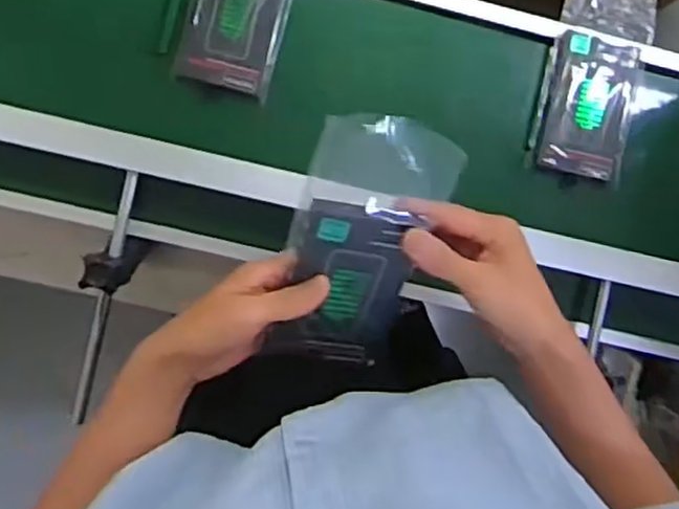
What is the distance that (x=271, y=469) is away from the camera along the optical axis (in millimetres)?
418

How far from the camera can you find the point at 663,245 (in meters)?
0.908

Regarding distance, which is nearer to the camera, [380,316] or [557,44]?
[380,316]

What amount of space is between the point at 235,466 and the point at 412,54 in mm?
451

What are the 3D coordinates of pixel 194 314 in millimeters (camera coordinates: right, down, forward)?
(-94, 39, 491)

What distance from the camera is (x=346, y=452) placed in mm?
434

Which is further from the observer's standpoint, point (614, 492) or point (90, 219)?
point (90, 219)

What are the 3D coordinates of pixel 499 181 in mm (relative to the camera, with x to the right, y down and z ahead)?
(155, -71, 726)

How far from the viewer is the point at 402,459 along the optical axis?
432 mm

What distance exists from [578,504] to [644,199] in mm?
592

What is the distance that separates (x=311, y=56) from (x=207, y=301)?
0.316 meters

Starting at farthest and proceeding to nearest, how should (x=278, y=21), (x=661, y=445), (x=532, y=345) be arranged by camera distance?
1. (x=661, y=445)
2. (x=278, y=21)
3. (x=532, y=345)

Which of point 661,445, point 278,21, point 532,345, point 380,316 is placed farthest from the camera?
point 661,445

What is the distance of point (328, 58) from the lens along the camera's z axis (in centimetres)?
71.8

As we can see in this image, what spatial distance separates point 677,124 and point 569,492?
55.7 cm

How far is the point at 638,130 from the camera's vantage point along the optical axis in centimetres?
88.5

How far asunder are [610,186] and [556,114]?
88 millimetres

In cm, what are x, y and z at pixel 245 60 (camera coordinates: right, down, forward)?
(-8.6, -18.0, 69.4)

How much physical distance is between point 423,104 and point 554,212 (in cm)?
16.4

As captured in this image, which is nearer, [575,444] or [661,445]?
[575,444]

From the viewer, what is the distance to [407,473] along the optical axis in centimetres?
42.2

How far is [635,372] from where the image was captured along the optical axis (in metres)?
0.968

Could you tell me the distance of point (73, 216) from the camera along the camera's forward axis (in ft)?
2.352
